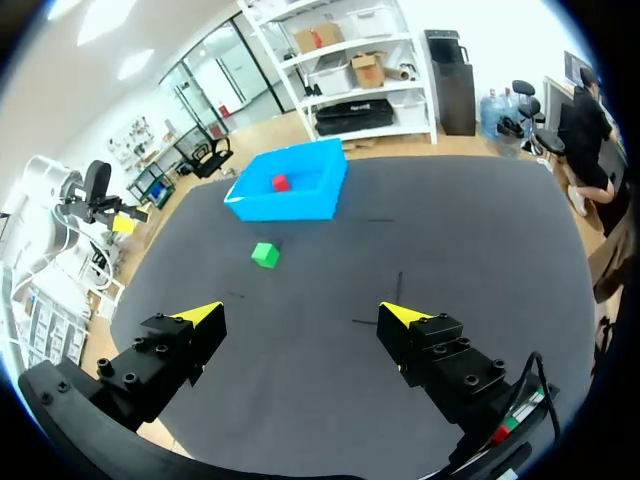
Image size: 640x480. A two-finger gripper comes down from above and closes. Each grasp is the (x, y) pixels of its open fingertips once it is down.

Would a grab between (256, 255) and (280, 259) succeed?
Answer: Yes

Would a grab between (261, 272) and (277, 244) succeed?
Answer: Yes

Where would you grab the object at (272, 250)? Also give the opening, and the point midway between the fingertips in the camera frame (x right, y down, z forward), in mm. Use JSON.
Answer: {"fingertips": [[248, 266], [290, 245]], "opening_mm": 86, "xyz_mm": [-69, 41, 361]}

